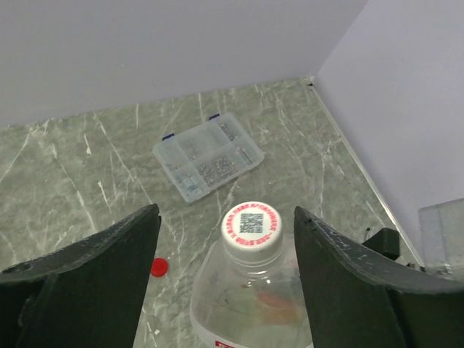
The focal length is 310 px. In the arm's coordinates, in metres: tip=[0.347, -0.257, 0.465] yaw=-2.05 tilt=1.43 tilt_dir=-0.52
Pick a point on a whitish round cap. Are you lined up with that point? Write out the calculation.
Whitish round cap: at (251, 232)
Spot straight below the gripper: (224, 215)
Offset right in the picture ≈ 0.012 m
Offset up in the picture ≈ -0.008 m
Picture right, in the arm's axes = (cos(yaw), sin(yaw)) = (cos(-2.05), sin(-2.05)) = (-0.461, -0.887)
Picture up, in the arm's axes = (-sin(yaw), cos(yaw)) = (0.887, -0.461)
Move = offset right × picture right + offset up × picture up = 0.012 × (-0.461, -0.887) + (-0.008) × (0.887, -0.461) = (-0.013, -0.007) m
Goal = tip + move = (0.347, -0.257) + (-0.013, -0.007) = (0.334, -0.264) m
Length of the move = √((-0.013)² + (-0.007)²) = 0.015 m
Lined up (within 0.02 m)? 0.015 < 0.02, so yes
